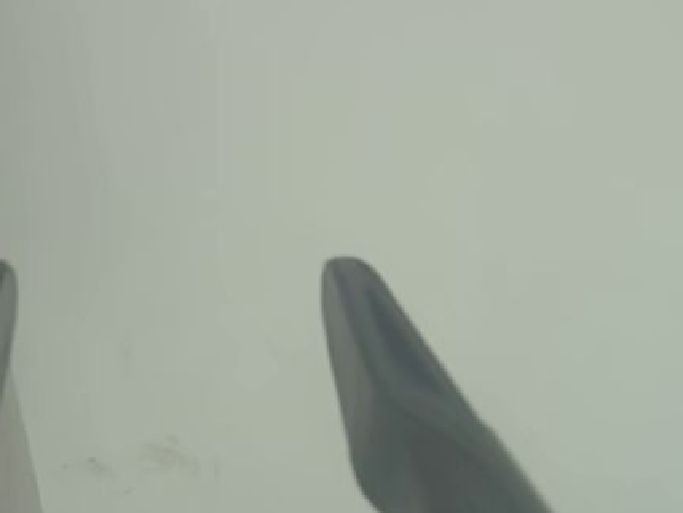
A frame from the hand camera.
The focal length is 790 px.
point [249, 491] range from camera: 0.973 metres
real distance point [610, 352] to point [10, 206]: 0.612 metres
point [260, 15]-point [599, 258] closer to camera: Point [260, 15]
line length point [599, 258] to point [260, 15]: 0.409 metres
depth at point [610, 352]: 0.854 metres
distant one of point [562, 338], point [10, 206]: Point [562, 338]
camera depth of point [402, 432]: 0.082 metres
